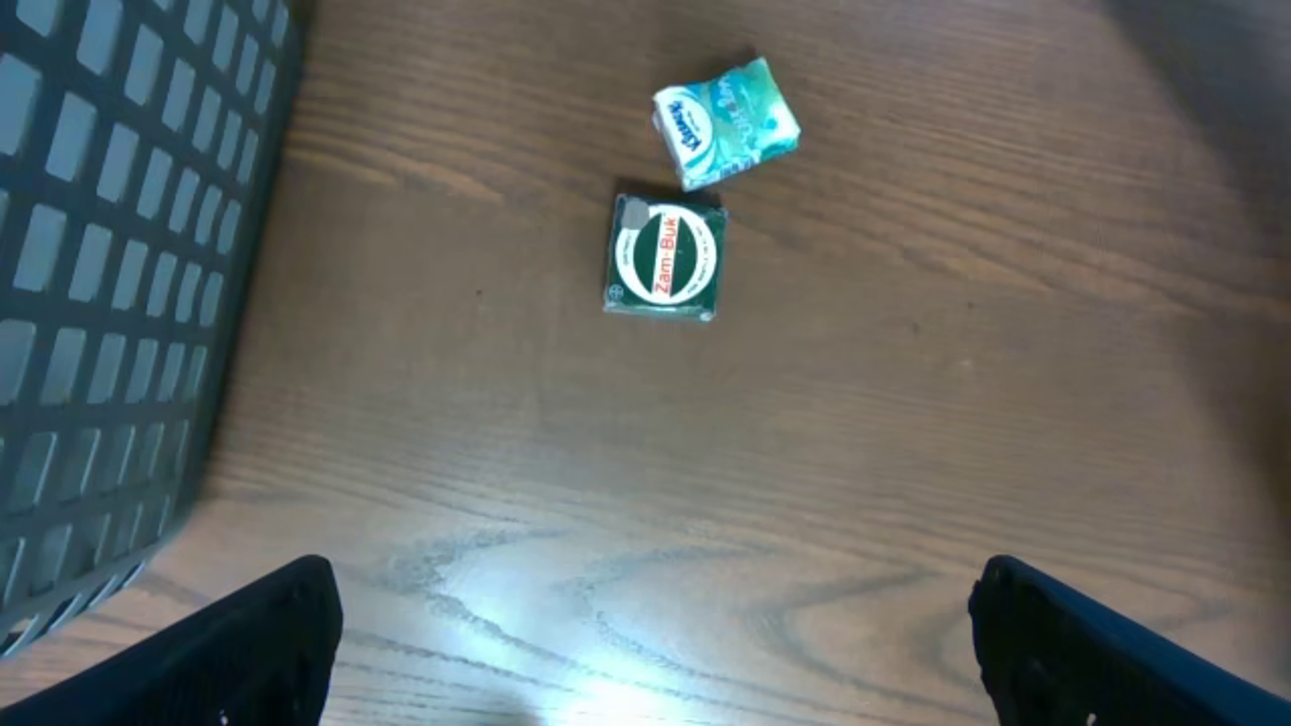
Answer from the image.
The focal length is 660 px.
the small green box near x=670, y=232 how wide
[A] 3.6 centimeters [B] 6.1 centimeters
[B]
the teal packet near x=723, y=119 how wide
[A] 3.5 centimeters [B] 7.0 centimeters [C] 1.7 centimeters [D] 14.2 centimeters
[B]
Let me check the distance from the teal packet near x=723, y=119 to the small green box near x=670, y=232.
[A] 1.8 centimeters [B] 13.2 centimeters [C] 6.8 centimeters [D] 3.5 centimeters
[C]
